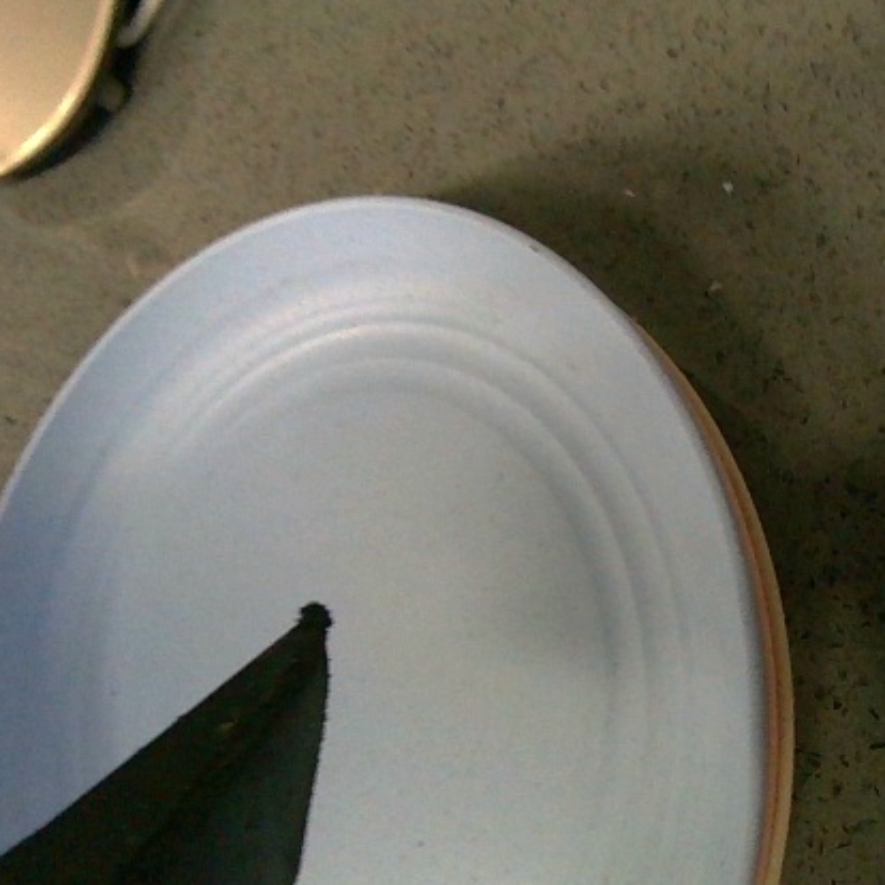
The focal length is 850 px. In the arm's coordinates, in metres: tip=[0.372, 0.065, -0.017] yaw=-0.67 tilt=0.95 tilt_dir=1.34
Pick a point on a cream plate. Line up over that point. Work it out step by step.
Cream plate: at (375, 411)
Where the gripper would land: (755, 669)
Offset right in the image ~ -0.095 m
Offset up in the image ~ 0.064 m
Image right, in the arm's axes = (cos(yaw), sin(yaw)) = (cos(-0.67), sin(-0.67)) = (0.784, -0.621)
Image up, in the arm's axes = (-sin(yaw), cos(yaw)) = (0.621, 0.784)
Move = offset right * image right + offset up * image up = -0.095 * (0.784, -0.621) + 0.064 * (0.621, 0.784) = (-0.035, 0.109) m
Goal = tip + move = (0.372, 0.065) + (-0.035, 0.109) = (0.337, 0.174) m
Length of the move = sqrt((-0.035)**2 + 0.109**2) = 0.114 m
Lined up already (within 0.02 m)? 0.114 >= 0.02, so no
